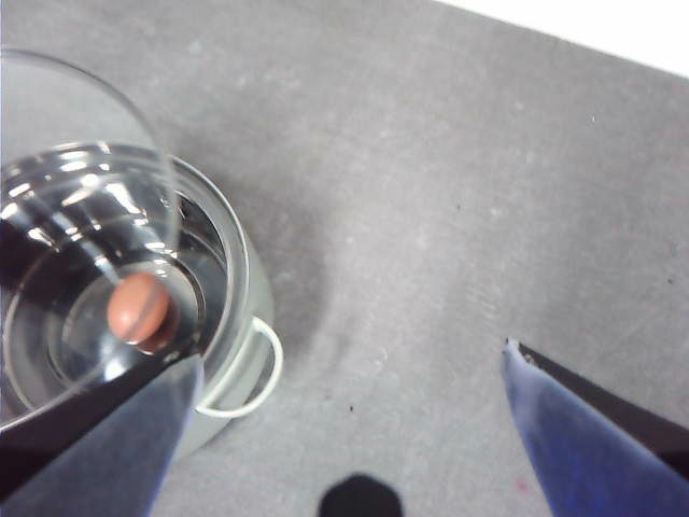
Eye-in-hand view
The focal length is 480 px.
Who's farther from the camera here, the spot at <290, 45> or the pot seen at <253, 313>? the spot at <290, 45>
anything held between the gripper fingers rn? Nothing visible between them
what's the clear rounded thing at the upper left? It looks like a transparent lid.
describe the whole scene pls A pot with a shiny metal interior and a pale outside sits on a grey surface at the left, with a brown egg inside and a clear lid partly over it. Two gripper fingers come in from the bottom corners. The rest of the surface is mostly bare, with a white area at the top right.
